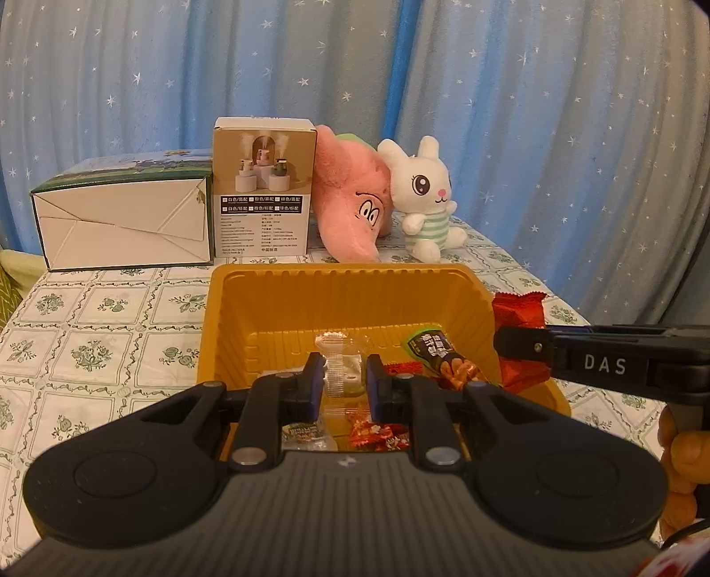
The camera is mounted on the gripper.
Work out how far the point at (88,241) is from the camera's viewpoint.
13.7 in

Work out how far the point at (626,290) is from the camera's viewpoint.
33.7 in

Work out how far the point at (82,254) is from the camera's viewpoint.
13.9 in

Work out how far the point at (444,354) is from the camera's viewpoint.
11.9 in

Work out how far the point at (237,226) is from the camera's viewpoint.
17.0 in

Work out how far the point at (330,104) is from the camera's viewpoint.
23.1 in

